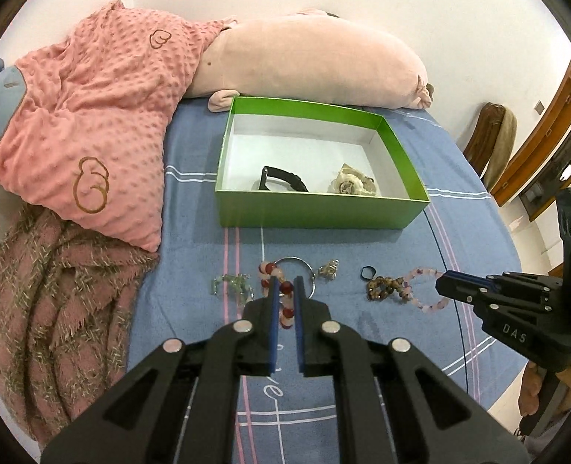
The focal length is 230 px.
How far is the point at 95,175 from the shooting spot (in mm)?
160

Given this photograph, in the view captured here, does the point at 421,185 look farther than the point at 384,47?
No

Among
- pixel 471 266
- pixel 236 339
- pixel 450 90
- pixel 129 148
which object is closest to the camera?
pixel 236 339

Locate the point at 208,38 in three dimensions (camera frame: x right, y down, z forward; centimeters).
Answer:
(-16.2, -40.7, 32.8)

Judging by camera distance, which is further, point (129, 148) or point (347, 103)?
point (347, 103)

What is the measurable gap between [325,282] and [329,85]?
0.394 metres

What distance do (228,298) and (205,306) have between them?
0.092 ft

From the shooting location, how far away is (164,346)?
6.4 cm

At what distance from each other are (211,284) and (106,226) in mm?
133

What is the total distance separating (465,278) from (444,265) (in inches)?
7.54

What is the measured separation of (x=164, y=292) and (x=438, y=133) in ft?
2.532

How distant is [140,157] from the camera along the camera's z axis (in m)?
0.230

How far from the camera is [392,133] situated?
334mm

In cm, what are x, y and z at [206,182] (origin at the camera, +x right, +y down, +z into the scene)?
(-11.6, -7.1, 31.3)

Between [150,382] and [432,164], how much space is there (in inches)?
22.85

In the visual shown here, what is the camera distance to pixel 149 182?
0.236 meters

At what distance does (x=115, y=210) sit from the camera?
0.596ft

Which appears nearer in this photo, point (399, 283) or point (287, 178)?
point (399, 283)

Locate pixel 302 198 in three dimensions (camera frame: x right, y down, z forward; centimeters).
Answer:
(1.8, -3.6, 24.0)

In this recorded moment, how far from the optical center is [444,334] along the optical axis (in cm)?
24.6

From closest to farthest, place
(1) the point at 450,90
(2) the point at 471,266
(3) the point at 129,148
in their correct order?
(3) the point at 129,148
(2) the point at 471,266
(1) the point at 450,90

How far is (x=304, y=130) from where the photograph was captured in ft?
1.252

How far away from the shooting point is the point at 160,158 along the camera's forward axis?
28.2cm
